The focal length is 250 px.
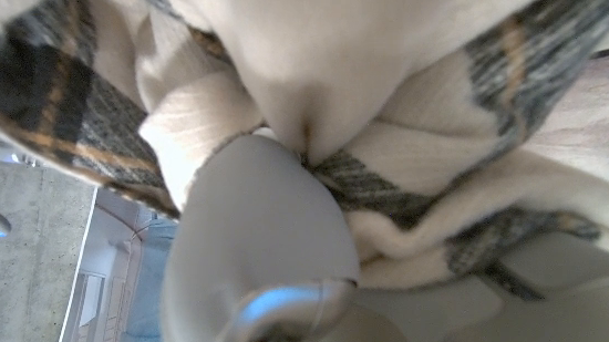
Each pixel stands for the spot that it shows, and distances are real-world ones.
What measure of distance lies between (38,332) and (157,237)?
38.6 centimetres

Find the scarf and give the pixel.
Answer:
(386, 49)

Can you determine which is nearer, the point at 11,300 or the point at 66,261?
the point at 11,300

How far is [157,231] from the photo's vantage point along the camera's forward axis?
0.643 metres

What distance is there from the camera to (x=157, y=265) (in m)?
0.612

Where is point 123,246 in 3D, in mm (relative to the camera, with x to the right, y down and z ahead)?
(-515, 198, 667)

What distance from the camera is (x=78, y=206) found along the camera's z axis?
0.699 m

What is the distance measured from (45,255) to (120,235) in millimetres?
187

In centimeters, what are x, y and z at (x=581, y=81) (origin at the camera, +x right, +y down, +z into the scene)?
(25.1, -7.3, 23.7)

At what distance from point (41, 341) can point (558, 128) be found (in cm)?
110.2

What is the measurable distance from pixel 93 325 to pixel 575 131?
96.8cm

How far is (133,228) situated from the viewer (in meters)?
0.691

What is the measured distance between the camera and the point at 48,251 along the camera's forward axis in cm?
63.0

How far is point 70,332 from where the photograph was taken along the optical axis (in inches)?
22.03

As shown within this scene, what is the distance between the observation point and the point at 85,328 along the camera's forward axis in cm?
58.4

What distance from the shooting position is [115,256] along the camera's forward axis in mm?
650
